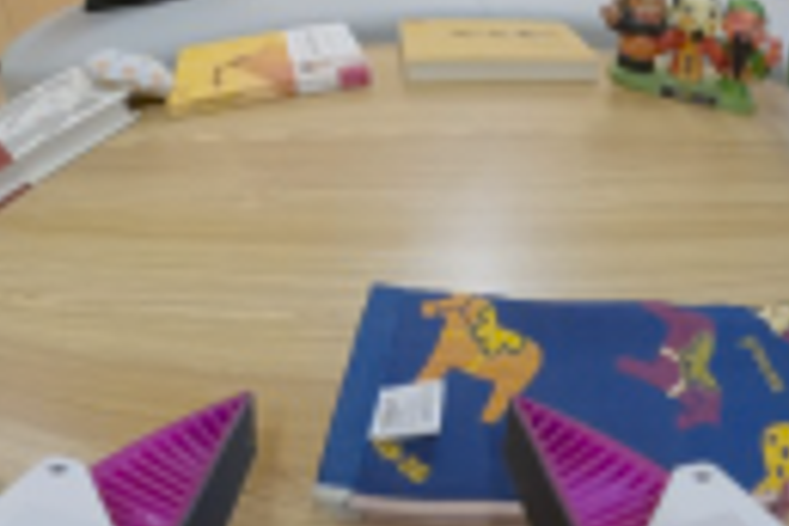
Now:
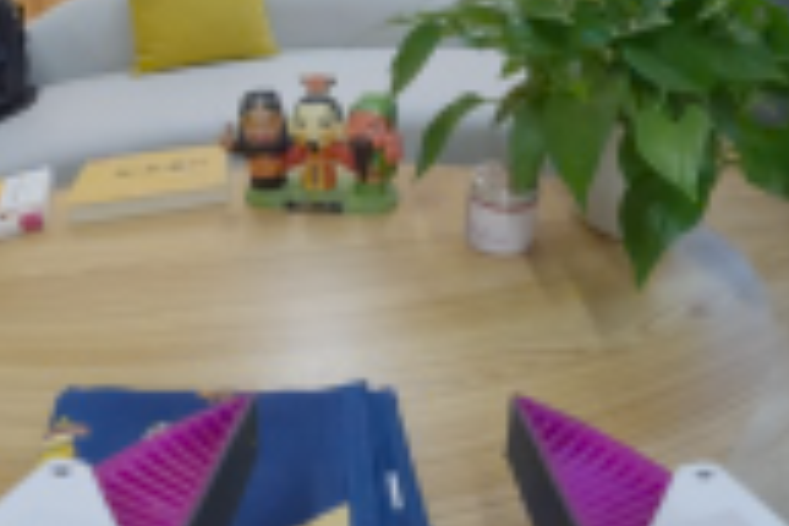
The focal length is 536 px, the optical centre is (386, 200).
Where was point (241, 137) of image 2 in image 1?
[625, 13]
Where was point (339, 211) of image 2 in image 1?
[713, 104]
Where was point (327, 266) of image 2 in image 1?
[735, 155]
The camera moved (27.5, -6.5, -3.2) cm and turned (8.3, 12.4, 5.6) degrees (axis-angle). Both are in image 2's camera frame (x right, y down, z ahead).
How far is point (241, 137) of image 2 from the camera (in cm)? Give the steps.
Same point in image 1: (625, 13)
Lens distortion: too large to triangulate
Depth ≈ 57.5 cm
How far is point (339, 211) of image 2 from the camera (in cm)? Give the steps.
Same point in image 1: (713, 104)
Lens distortion: too large to triangulate
Depth ≈ 58.9 cm
